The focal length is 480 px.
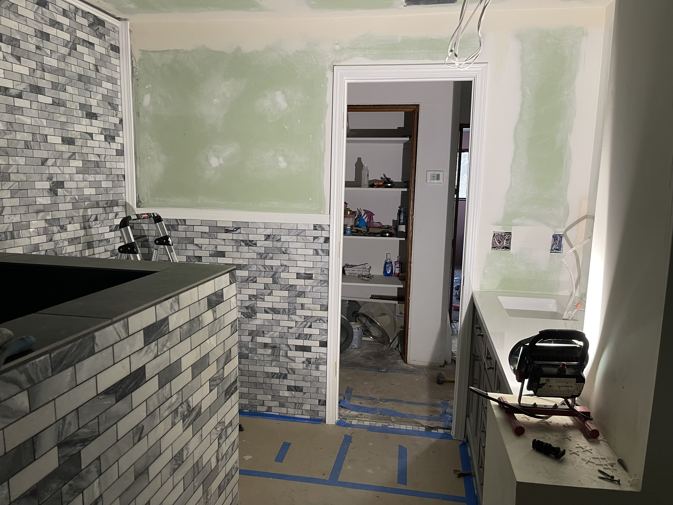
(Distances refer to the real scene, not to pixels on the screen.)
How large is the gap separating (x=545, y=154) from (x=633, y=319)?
1794 millimetres

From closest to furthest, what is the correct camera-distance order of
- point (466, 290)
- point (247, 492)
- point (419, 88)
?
point (247, 492) < point (466, 290) < point (419, 88)

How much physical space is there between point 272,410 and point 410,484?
1050 millimetres

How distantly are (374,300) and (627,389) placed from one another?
3514mm

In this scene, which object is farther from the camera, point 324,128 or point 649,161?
point 324,128

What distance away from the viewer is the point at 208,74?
2916 millimetres

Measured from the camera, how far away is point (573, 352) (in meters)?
1.32

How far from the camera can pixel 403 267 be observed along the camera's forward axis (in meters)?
4.76

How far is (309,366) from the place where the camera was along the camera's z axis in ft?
10.1

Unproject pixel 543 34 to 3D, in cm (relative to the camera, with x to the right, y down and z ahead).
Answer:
(111, -116, 259)

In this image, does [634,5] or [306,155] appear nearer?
[634,5]

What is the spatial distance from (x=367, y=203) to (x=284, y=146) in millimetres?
1991

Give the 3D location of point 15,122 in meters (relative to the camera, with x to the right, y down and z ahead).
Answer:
(-1.45, -0.59, 2.19)

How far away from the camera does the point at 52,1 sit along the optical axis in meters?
2.37

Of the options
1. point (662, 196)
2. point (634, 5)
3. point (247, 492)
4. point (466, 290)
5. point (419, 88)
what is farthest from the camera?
point (419, 88)

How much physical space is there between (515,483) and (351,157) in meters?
3.97

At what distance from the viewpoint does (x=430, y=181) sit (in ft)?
13.0

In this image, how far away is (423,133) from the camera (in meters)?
3.91

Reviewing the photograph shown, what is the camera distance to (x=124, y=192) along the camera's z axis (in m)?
3.05

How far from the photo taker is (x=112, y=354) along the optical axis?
84cm

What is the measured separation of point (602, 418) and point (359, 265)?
11.8 ft

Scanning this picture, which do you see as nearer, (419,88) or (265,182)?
(265,182)

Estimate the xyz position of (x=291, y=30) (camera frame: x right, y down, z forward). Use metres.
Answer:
(-0.26, -1.28, 2.81)
